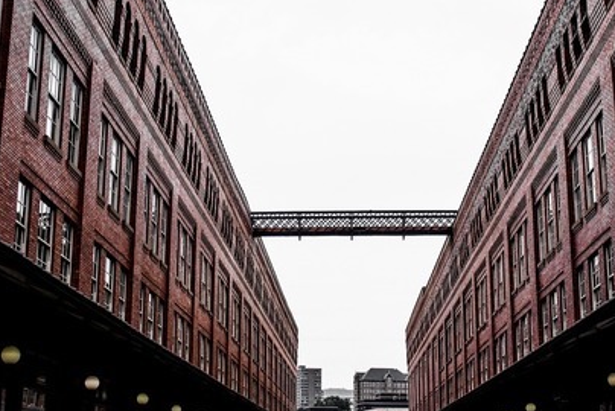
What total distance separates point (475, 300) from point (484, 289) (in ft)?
8.80

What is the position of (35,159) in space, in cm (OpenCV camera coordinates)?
(-658, -112, 2401)

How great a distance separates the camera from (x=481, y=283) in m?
54.9

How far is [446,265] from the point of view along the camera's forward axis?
232 ft

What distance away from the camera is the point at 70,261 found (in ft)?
88.9

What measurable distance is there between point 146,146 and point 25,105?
1208 cm

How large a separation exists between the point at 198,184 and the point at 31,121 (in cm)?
2321

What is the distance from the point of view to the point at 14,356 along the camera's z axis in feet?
58.6

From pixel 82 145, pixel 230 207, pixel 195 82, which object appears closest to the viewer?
pixel 82 145

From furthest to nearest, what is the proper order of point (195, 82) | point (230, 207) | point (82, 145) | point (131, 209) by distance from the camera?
1. point (230, 207)
2. point (195, 82)
3. point (131, 209)
4. point (82, 145)

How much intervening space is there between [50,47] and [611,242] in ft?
55.2

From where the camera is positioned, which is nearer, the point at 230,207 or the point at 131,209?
the point at 131,209

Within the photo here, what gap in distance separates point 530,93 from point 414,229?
82.3ft

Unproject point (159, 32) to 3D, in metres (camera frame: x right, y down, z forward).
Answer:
(-5.56, -6.48, 37.05)

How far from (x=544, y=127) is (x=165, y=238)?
1570cm

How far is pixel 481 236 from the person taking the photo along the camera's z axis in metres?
54.1

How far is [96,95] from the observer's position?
1138 inches

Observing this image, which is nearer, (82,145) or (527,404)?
(82,145)

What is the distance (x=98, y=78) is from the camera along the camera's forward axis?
29070 millimetres

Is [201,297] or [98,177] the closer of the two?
[98,177]

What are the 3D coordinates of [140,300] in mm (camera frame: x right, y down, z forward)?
(-5954, 3408, 35083)

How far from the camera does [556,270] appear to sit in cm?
3580

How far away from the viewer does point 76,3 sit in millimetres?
27138
